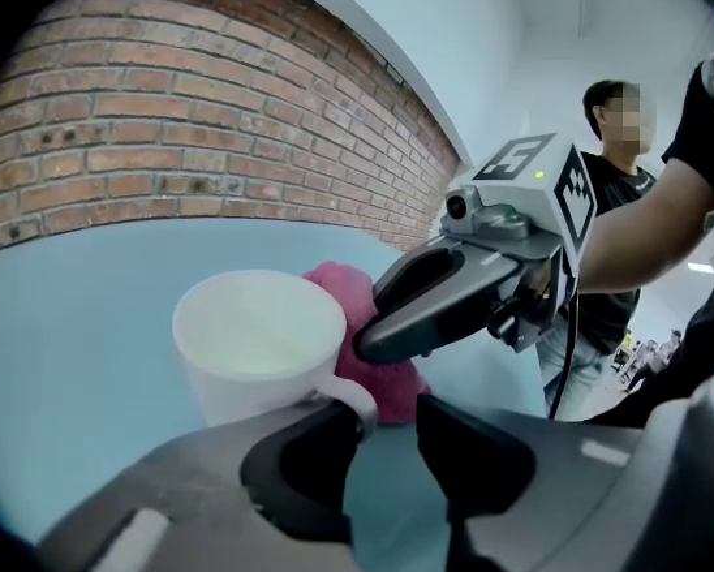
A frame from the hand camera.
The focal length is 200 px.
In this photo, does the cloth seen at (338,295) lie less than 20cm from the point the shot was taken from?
Yes.
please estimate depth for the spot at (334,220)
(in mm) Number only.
757
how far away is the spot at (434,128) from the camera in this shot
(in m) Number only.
0.806
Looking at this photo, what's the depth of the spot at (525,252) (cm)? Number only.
7.8
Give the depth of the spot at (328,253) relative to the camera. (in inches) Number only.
18.4
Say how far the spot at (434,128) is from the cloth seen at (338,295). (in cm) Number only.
113.9
